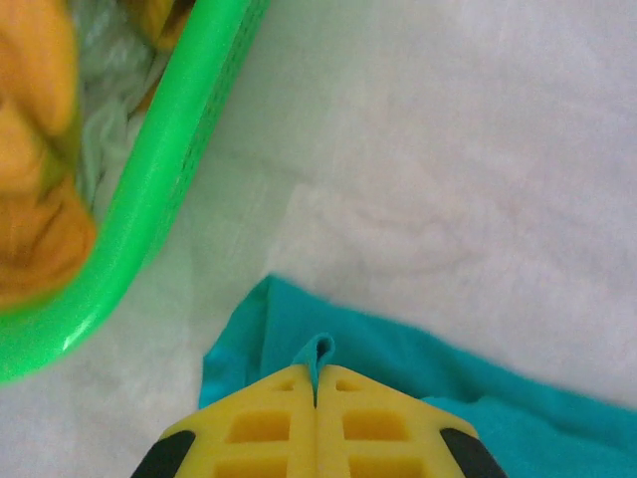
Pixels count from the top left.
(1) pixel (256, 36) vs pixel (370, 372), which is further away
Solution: pixel (256, 36)
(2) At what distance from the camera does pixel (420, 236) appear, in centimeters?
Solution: 20.5cm
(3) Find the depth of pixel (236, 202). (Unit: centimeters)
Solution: 21.3cm
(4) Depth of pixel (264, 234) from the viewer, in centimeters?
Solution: 21.1cm
